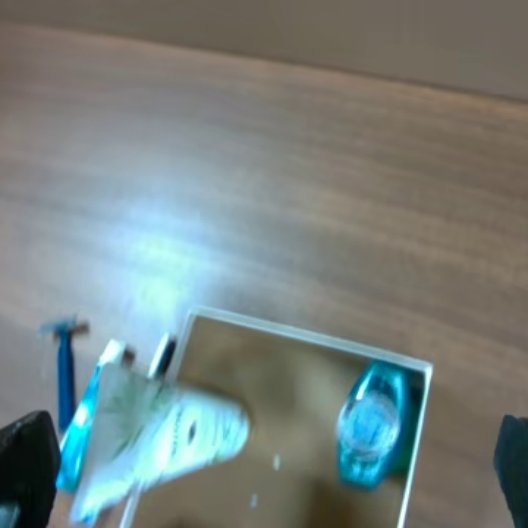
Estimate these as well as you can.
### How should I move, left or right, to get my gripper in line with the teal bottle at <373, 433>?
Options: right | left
right

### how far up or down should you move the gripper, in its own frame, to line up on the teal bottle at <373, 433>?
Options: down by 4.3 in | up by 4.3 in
down by 4.3 in

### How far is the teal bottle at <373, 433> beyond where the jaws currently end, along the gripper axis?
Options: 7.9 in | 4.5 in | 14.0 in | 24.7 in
4.5 in

